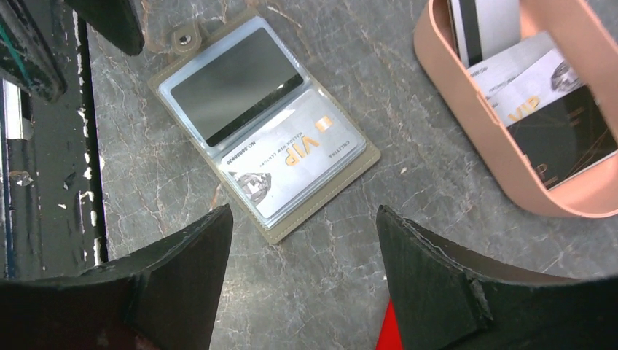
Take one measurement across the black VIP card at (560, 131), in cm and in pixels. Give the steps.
Actual size ~ 5.3 cm
Opposite edges: (546, 105), (581, 170)
Apparent size = sqrt((581 - 546)**2 + (170 - 105)**2) = 74 px
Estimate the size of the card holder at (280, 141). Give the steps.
Actual size ~ 16.5 cm
Opposite edges: (185, 27), (327, 201)
Apparent size = sqrt((327 - 185)**2 + (201 - 27)**2) = 225 px
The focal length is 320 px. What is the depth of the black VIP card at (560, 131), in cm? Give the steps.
Depth = focal length * actual size / apparent size = 320 * 5.3 / 74 = 22.9 cm
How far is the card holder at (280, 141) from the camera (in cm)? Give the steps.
Depth = focal length * actual size / apparent size = 320 * 16.5 / 225 = 23.5 cm
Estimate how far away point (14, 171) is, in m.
0.23
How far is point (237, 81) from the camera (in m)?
0.23
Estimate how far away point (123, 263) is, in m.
0.08
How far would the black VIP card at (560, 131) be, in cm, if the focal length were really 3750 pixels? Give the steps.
Depth = focal length * actual size / apparent size = 3750 * 5.3 / 74 = 268.6 cm
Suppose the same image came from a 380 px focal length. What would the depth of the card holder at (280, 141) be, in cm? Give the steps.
Depth = focal length * actual size / apparent size = 380 * 16.5 / 225 = 27.9 cm
